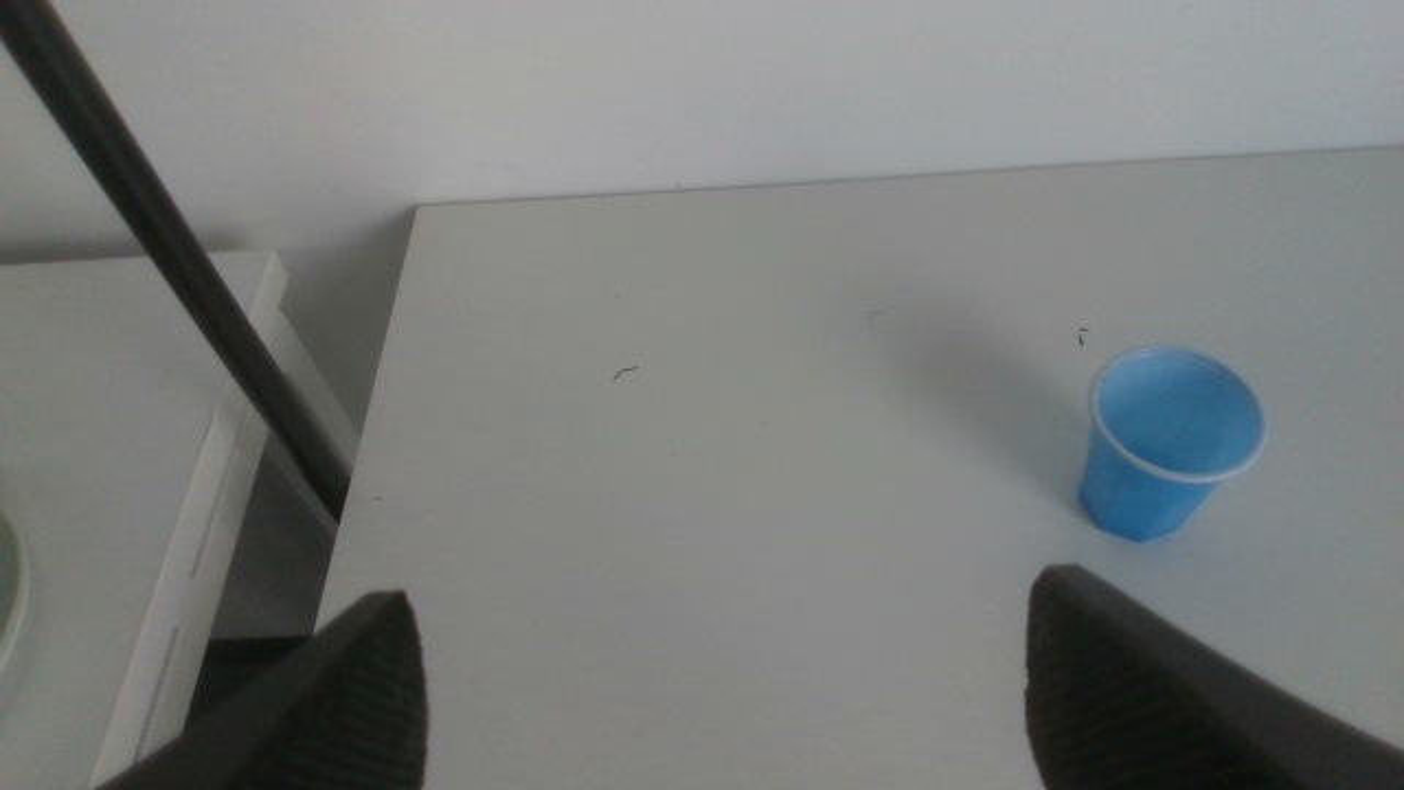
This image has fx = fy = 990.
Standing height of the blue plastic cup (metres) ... 0.073
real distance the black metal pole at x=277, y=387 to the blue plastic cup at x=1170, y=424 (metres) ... 0.421
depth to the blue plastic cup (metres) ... 0.470
